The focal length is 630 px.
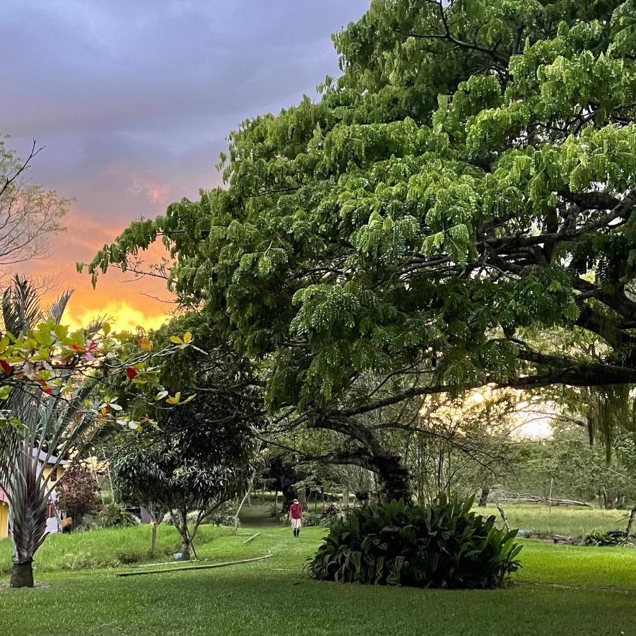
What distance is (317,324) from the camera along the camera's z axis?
15.1 ft

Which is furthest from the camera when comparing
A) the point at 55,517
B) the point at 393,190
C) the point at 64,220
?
the point at 55,517

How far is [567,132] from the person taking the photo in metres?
5.65

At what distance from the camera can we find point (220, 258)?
5395mm

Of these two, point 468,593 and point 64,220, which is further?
point 64,220

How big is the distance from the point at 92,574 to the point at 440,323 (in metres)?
10.4

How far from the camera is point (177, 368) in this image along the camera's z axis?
685 centimetres

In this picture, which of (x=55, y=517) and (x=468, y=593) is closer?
(x=468, y=593)

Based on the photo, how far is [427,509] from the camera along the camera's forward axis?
9.17 meters

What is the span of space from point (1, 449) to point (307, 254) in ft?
14.3

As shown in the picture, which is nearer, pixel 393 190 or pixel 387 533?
pixel 393 190

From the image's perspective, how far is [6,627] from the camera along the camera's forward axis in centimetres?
591

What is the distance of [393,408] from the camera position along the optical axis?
14.9 metres

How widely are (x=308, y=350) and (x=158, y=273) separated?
5.97 metres

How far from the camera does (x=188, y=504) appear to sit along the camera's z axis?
14055 mm

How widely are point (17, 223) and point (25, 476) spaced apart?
191 inches

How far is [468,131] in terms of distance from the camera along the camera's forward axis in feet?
16.5

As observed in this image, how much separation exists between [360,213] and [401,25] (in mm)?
2268

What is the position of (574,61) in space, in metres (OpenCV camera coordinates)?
(1.89, -1.89, 4.67)

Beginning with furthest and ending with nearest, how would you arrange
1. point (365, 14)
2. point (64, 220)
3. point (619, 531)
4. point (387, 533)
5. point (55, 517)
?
point (55, 517), point (619, 531), point (64, 220), point (387, 533), point (365, 14)

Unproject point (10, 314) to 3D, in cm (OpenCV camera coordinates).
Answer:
(-360, -4, 741)

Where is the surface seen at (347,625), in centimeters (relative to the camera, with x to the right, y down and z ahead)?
(28, 291, 602)

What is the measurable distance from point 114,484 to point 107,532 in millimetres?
3976
